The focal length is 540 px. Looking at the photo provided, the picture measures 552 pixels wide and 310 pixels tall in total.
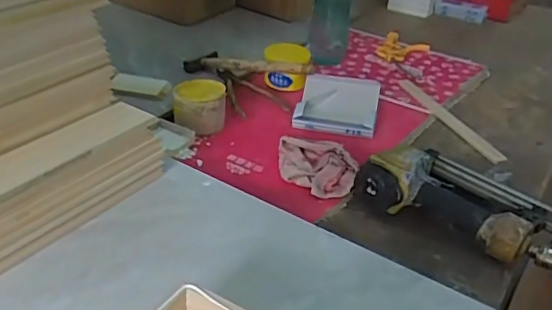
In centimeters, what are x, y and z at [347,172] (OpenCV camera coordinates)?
(9.1, 2.3, 69.0)

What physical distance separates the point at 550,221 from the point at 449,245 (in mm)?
129

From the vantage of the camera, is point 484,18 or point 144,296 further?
point 484,18

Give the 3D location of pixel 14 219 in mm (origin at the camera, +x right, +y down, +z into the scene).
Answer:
(-250, 61, 511)

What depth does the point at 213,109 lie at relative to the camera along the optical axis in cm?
79.3

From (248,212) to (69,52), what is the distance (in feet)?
0.893

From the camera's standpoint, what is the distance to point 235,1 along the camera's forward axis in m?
1.353

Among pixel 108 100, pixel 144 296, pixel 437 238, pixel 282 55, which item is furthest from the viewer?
pixel 282 55

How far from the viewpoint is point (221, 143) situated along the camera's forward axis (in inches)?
31.58

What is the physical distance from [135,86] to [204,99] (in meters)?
0.170

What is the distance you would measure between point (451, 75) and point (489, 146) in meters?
0.261

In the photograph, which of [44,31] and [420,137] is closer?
[44,31]

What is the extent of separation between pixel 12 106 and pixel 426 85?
2.335ft

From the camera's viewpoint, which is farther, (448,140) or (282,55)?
(282,55)

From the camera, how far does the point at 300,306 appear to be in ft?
1.652

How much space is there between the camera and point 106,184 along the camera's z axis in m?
0.598

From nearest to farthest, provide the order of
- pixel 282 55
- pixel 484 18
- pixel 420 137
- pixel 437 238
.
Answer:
pixel 437 238, pixel 420 137, pixel 282 55, pixel 484 18

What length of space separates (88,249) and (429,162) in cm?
41.0

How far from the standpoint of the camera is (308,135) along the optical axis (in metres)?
0.826

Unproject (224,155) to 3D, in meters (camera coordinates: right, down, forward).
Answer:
(-0.073, 0.000, 0.770)

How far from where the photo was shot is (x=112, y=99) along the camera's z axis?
2.202 feet

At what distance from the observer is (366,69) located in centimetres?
106.7

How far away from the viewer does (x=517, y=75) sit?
3.466ft
